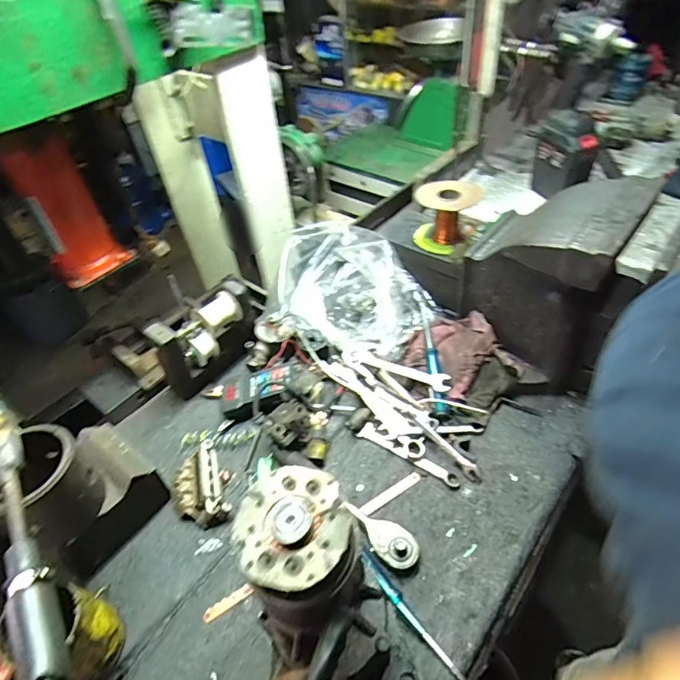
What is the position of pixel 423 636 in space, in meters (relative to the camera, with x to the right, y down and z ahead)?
(0.090, 0.317, 0.497)

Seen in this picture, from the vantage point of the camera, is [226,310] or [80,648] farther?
[226,310]

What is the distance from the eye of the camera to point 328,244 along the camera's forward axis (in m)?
0.824

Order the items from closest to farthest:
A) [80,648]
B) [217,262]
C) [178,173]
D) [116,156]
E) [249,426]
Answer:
[80,648] < [249,426] < [178,173] < [217,262] < [116,156]

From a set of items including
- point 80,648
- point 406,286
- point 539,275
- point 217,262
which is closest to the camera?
point 80,648

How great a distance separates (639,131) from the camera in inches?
46.74

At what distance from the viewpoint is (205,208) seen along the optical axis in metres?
1.188

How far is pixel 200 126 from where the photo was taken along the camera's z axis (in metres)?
1.036

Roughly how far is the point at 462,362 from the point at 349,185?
0.955m

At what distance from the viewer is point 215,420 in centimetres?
72.2

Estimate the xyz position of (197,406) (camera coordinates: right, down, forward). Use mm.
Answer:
(-228, 107, 744)

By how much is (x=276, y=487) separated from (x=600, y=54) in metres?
0.912

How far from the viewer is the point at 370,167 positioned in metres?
1.410

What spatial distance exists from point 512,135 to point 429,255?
691 millimetres

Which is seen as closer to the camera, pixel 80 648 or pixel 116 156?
pixel 80 648

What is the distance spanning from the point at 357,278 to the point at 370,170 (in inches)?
28.08

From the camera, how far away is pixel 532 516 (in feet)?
1.902

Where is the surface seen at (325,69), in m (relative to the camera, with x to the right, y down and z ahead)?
(-0.054, -1.031, 1.768)

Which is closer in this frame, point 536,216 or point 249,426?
point 536,216

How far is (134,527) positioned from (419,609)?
0.365 metres

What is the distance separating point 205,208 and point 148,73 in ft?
1.806

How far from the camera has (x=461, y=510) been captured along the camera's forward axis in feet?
1.958

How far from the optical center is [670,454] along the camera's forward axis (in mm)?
187
